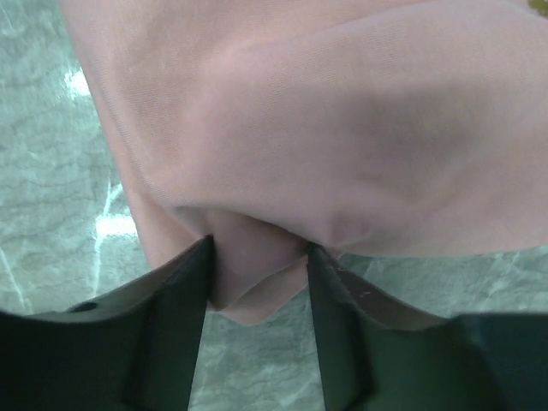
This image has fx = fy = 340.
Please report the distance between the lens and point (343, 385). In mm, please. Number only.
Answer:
73
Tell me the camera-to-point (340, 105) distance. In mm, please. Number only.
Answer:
121
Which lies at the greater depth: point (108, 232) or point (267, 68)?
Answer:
point (108, 232)
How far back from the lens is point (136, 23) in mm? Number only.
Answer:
121
